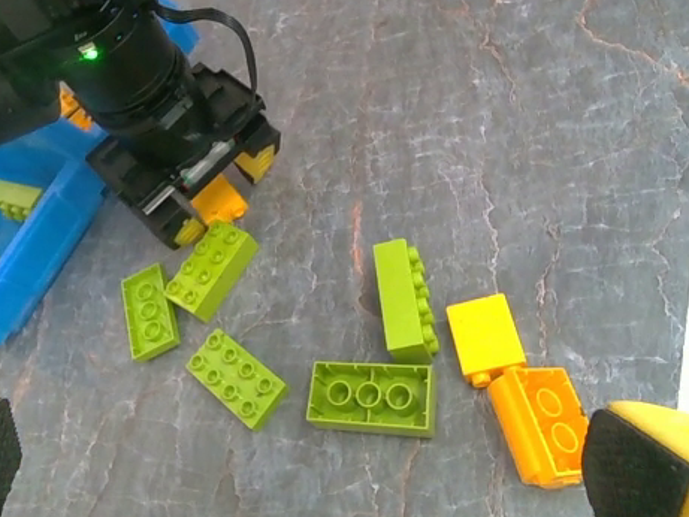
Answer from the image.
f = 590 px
Measured across, the dropped green lego at (411, 341) comes to 2.5 cm.
To grasp the green brick at (354, 398), the gripper must open about 3.4 cm.
From where the picture was taken, the dropped green lego at (411, 341) is about 29.9 cm away.
In real life, the dropped green lego at (411, 341) is about 6.7 cm long.
Measured from the camera, the green brick at (354, 398) is 30.8 cm away.
